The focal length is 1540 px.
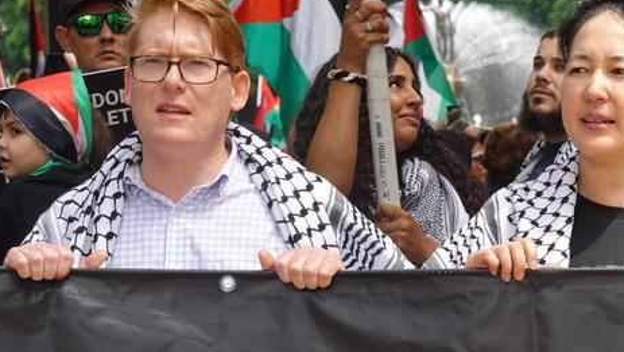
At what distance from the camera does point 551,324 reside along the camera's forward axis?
10.7 feet

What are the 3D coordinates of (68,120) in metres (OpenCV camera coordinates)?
(-0.72, -0.16, 4.58)

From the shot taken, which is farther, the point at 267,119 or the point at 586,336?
the point at 267,119

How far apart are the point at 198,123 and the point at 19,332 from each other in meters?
0.63

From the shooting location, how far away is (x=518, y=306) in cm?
326

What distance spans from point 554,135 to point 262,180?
1.86 m

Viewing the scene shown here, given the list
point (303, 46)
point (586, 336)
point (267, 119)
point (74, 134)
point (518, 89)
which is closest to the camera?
point (586, 336)

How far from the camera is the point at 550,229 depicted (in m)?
3.53

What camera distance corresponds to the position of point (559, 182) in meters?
3.64

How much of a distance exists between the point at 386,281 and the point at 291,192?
43 centimetres

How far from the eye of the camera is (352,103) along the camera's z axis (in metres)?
4.63

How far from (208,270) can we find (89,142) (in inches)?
55.8

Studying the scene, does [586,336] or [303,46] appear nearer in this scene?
[586,336]

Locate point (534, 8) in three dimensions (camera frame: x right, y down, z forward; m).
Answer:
(4.77, -3.59, 33.06)

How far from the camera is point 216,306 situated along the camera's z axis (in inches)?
131

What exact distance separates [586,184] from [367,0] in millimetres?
1234

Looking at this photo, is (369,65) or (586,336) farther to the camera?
(369,65)

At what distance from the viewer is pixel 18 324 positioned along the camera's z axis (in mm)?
3307

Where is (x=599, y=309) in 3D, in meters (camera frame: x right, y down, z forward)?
(0.61, 0.28, 3.25)

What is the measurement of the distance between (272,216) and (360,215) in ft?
0.78

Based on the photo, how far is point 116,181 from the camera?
3637 millimetres

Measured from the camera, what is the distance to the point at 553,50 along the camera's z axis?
5.66m

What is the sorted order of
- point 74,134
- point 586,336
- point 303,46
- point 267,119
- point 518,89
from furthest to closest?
point 518,89 → point 267,119 → point 303,46 → point 74,134 → point 586,336
